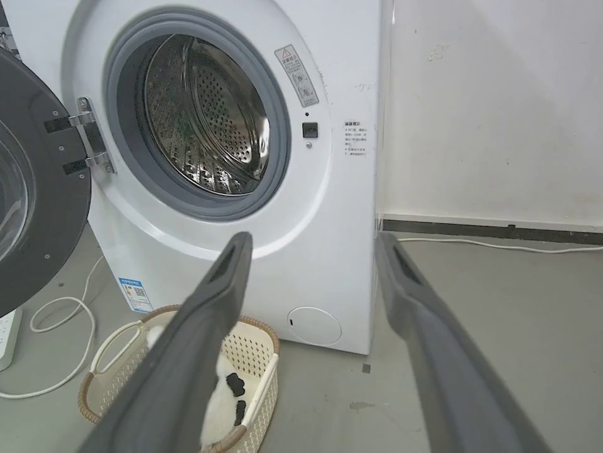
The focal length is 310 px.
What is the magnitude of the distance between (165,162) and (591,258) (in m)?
1.176

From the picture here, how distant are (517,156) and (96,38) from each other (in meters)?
1.020

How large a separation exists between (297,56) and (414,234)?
810mm

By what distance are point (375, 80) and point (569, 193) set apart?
85.0 cm

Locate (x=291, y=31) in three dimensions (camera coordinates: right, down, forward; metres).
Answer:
(-0.014, -0.250, 0.390)

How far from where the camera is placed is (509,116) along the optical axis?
818 mm

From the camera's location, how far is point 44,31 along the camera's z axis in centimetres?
47.7

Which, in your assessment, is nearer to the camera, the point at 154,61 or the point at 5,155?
the point at 5,155

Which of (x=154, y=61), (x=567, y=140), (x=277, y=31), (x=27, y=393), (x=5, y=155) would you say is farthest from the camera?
(x=567, y=140)

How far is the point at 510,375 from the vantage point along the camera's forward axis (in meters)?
0.594

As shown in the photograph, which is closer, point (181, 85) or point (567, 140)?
point (181, 85)

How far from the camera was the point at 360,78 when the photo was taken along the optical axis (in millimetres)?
380

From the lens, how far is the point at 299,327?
25.61 inches

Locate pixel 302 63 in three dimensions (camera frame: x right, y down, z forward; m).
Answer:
(0.001, -0.217, 0.407)

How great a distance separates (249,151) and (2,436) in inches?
32.37

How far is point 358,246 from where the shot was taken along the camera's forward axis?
504 millimetres

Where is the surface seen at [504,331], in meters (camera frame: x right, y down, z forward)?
(0.463, 0.240, 0.691)

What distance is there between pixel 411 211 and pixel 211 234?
2.277 feet

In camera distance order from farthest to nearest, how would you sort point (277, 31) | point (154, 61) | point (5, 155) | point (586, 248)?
point (586, 248)
point (154, 61)
point (5, 155)
point (277, 31)

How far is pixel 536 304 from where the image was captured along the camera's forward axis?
29.45 inches

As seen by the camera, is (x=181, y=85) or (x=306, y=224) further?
(x=181, y=85)

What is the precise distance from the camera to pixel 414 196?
100.7cm

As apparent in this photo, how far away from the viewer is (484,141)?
2.842 feet
